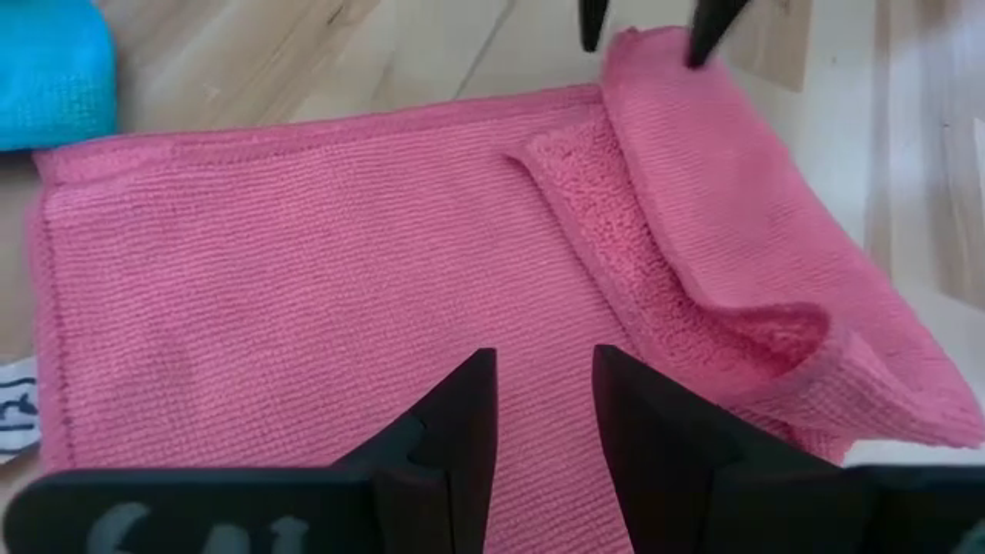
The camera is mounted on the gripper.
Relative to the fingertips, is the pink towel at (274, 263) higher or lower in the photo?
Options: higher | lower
higher
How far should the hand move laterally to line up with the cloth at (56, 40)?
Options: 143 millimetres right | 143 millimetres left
143 millimetres left
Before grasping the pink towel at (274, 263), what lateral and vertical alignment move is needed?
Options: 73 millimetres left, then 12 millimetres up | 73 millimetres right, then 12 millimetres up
73 millimetres left, then 12 millimetres up
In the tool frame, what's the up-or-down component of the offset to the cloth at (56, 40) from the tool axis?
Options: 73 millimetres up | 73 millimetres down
73 millimetres up
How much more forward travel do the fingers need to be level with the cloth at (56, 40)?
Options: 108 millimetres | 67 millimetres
67 millimetres
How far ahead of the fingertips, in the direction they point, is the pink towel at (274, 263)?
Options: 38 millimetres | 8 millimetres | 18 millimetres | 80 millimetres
38 millimetres
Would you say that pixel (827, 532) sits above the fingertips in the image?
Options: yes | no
no
